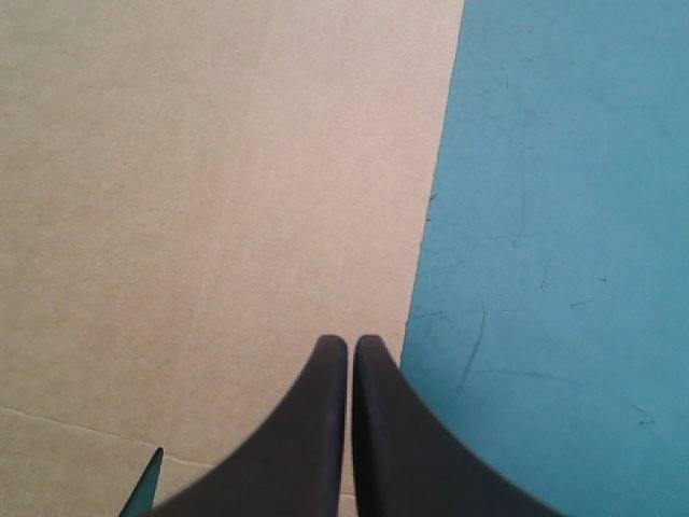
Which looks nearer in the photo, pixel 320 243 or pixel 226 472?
pixel 226 472

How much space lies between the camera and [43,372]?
0.846ft

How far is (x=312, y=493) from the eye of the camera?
0.06 metres

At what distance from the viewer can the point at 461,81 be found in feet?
0.90

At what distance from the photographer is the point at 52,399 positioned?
0.836 feet

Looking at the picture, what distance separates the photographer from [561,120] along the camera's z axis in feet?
0.87

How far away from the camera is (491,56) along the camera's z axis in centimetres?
27.5

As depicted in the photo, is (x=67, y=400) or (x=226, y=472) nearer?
(x=226, y=472)

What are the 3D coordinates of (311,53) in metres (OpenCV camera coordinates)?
(-0.017, -0.095, 0.282)

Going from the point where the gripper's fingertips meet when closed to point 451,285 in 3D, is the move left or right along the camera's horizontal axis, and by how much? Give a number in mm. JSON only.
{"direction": "right", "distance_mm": 50}

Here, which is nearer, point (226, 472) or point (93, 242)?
point (226, 472)

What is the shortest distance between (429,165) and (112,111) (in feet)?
0.55

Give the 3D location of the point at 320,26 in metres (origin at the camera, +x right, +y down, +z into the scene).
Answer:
(-0.012, -0.110, 0.284)

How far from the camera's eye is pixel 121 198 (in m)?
0.27

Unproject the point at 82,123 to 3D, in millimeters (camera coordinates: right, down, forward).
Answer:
(-137, -58, 282)

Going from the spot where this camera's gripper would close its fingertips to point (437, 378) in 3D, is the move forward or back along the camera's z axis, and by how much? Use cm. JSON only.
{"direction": "forward", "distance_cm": 12.4}

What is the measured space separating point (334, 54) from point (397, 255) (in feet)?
0.37

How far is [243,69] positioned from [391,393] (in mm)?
230

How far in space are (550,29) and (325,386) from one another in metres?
0.25

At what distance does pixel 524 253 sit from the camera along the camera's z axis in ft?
0.83

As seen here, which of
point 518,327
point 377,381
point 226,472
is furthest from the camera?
point 518,327

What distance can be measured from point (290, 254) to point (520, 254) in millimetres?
111

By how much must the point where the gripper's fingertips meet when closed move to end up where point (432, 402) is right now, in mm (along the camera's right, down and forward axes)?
(39, 45, 122)

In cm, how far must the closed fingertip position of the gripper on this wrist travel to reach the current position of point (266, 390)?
13.9

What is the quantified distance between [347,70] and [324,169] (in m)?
0.06

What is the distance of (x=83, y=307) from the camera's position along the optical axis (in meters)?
0.26

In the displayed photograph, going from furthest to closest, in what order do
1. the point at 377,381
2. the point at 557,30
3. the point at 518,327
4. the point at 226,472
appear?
the point at 557,30 > the point at 518,327 > the point at 377,381 > the point at 226,472
